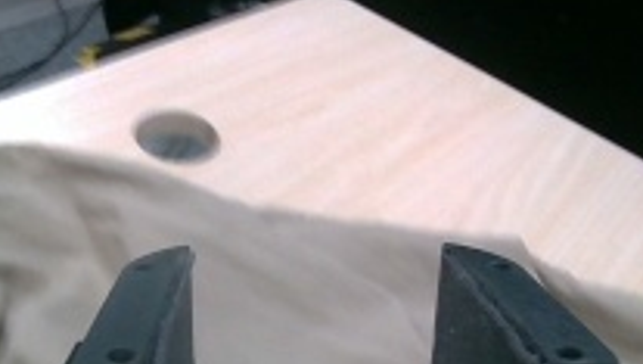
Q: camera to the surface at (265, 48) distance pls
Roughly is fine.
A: 50cm
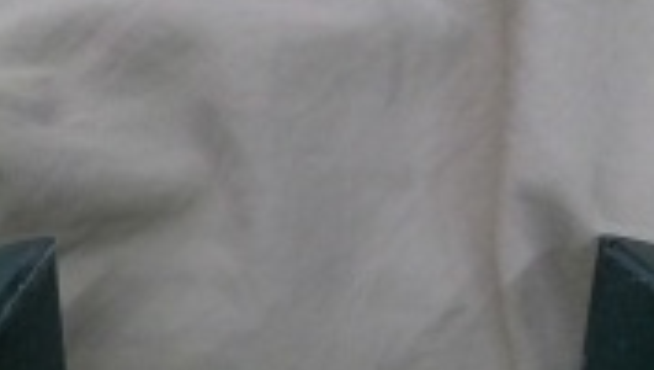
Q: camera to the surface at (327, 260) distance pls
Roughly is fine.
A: 12cm
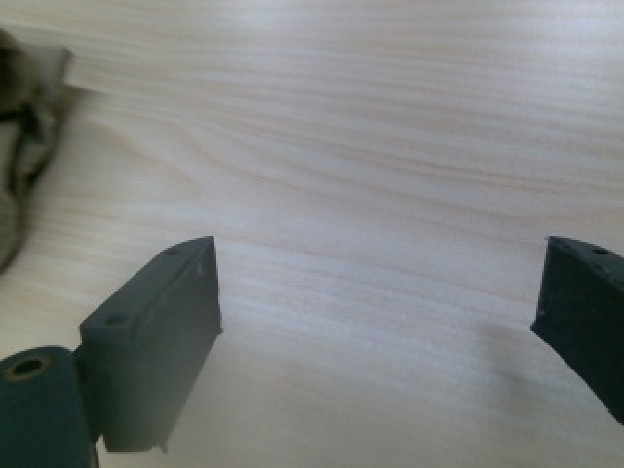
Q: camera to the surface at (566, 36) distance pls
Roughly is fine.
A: 17cm
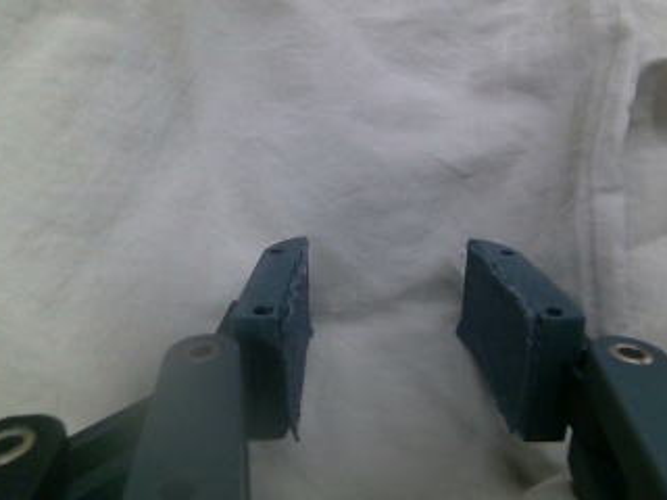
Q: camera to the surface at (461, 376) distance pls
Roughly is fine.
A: 11cm
